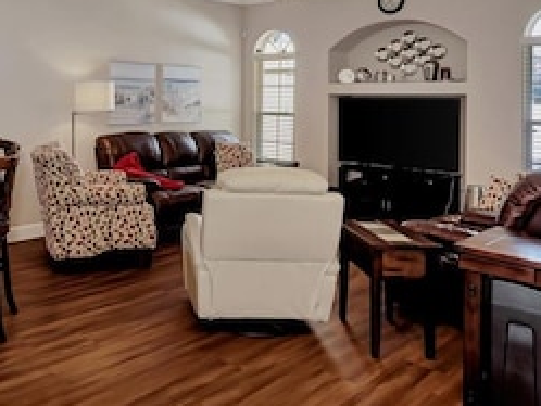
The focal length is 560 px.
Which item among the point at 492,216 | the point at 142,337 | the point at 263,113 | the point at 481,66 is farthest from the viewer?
the point at 263,113

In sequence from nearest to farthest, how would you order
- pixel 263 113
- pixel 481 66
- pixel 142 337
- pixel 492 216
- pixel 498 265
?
pixel 498 265
pixel 142 337
pixel 492 216
pixel 481 66
pixel 263 113

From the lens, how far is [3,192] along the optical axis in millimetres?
3069

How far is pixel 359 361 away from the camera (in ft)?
11.8

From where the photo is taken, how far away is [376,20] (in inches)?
274

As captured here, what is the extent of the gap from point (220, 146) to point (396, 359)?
3.82m

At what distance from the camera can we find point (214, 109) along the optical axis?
773cm

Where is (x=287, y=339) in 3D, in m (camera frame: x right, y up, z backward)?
(0.05, -0.81, -3.81)

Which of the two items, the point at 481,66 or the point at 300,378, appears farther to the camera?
the point at 481,66

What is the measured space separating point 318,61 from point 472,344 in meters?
4.94

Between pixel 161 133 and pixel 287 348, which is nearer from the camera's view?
pixel 287 348

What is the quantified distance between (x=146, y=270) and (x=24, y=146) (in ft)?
6.12

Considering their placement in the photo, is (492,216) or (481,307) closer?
(481,307)

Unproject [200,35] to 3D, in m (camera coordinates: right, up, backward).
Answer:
(-0.94, 2.25, -7.35)

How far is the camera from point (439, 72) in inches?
268

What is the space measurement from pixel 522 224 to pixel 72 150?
168 inches

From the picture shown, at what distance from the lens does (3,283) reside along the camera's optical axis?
13.3ft

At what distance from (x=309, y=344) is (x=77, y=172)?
2.31 meters

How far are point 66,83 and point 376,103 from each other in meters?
3.77

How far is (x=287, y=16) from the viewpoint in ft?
24.8

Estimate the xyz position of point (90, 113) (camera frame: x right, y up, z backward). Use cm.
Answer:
(-203, 99, -602)

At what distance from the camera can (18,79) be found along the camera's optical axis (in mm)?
5183

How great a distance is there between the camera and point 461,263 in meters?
3.05
